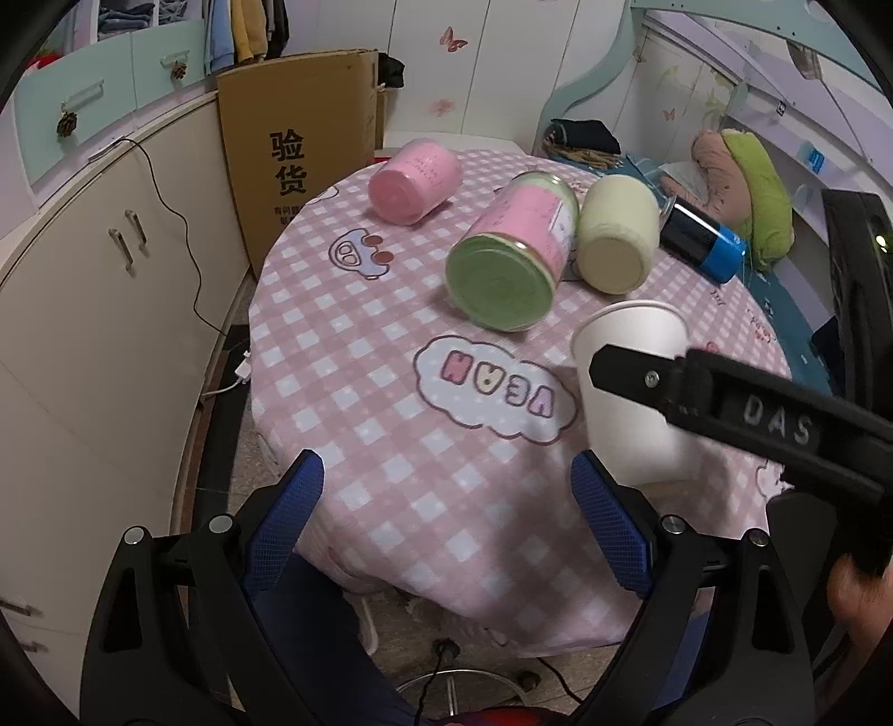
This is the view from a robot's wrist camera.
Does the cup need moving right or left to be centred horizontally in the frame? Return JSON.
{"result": "left"}

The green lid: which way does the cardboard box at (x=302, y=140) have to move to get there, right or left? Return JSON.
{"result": "right"}

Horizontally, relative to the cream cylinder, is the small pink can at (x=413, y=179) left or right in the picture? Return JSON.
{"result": "left"}

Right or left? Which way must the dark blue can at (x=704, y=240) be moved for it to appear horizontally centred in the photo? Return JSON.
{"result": "left"}

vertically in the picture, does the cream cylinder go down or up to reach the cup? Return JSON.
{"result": "down"}

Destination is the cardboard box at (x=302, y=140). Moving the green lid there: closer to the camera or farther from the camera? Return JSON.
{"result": "farther"}

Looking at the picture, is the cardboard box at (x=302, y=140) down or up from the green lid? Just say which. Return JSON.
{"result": "up"}

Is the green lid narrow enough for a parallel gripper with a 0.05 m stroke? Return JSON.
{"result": false}

